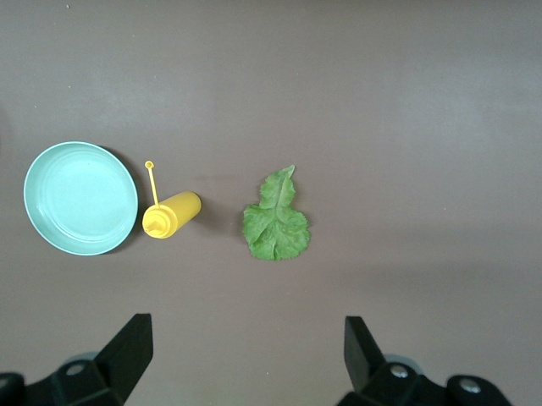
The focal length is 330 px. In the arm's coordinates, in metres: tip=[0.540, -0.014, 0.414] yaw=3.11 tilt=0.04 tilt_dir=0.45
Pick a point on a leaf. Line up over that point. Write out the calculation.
Leaf: at (275, 228)
Spot straight below the gripper: (273, 207)
Error right in the image ≈ 0.003 m
Error up in the image ≈ -0.039 m
Image right, in the arm's axes = (cos(yaw), sin(yaw)) = (cos(3.11), sin(3.11)) = (-1.000, 0.032)
Image up, in the arm's axes = (-sin(yaw), cos(yaw)) = (-0.032, -1.000)
Move = error right · image right + error up · image up = 0.003 · (-1.000, 0.032) + (-0.039) · (-0.032, -1.000) = (-0.002, 0.039) m
New position = tip + move = (0.540, -0.014) + (-0.002, 0.039) = (0.538, 0.025) m
Distance to move = √((-0.002)² + 0.039²) = 0.039 m
Already lined up (within 0.02 m)? 0.039 ≥ 0.02, so no
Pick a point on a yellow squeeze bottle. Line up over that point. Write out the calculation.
Yellow squeeze bottle: at (166, 216)
Spot straight below the gripper: (273, 207)
Error right in the image ≈ -0.137 m
Error up in the image ≈ 0.010 m (measured parallel to the ground, though from here the point appears below the landing spot)
Image right, in the arm's axes = (cos(yaw), sin(yaw)) = (cos(3.11), sin(3.11)) = (-1.000, 0.032)
Image up, in the arm's axes = (-sin(yaw), cos(yaw)) = (-0.032, -1.000)
Move = error right · image right + error up · image up = -0.137 · (-1.000, 0.032) + 0.010 · (-0.032, -1.000) = (0.137, -0.014) m
New position = tip + move = (0.540, -0.014) + (0.137, -0.014) = (0.677, -0.028) m
Distance to move = √(0.137² + (-0.014)²) = 0.138 m
Already lined up (within 0.02 m)? 0.138 ≥ 0.02, so no
